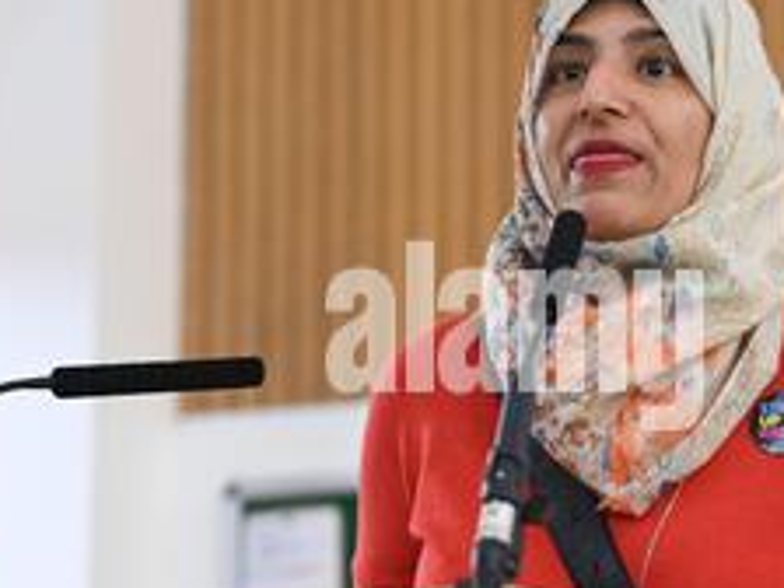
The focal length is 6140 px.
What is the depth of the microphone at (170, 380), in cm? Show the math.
Edge pixels: (47, 383), (265, 372)
True size across the view ≈ 16.4 cm
Size in the image = sqrt((265 - 47)^2 + (383 - 372)^2) = 218 px
Depth = focal length * true size / size in the image = 6140 * 16.4 / 218 = 461.9 cm
